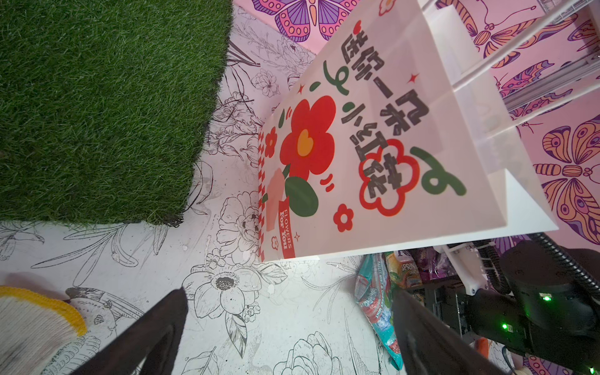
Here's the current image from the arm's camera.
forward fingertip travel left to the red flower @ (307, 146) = 16.4 cm
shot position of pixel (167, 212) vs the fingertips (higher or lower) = higher
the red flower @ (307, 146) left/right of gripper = right
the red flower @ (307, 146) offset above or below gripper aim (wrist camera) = up by 1.7 cm
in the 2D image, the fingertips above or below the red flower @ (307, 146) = below
